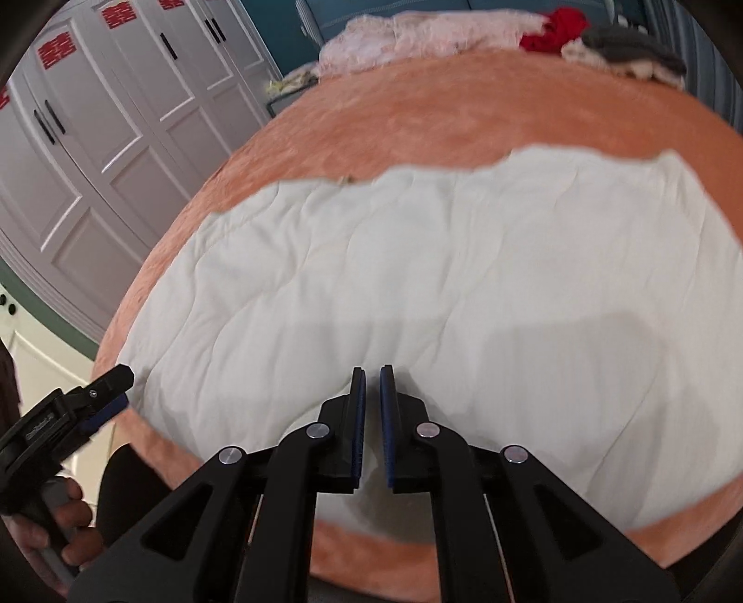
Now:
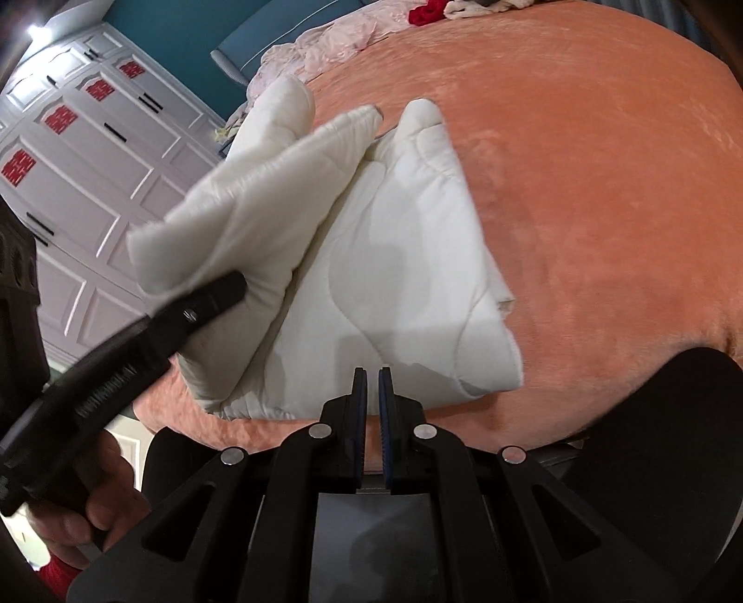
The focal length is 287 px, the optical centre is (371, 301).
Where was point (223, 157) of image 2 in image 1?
[270, 112]
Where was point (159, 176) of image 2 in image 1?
[198, 107]
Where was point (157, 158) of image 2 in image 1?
[202, 89]
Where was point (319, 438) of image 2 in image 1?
on the gripper
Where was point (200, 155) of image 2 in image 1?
[247, 101]
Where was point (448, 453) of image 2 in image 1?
on the gripper
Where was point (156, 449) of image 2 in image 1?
[117, 475]
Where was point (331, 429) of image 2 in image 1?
on the gripper
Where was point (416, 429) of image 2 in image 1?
on the gripper
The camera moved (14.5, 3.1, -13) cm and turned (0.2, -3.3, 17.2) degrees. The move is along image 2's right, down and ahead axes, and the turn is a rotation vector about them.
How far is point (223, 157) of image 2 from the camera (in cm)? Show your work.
Match in image 1: (270, 112)
Lens distortion: too large to triangulate
Estimated depth ≈ 175.6 cm
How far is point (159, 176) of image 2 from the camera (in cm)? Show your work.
Match in image 1: (198, 107)
Lens distortion: too large to triangulate
Estimated depth ≈ 124.7 cm
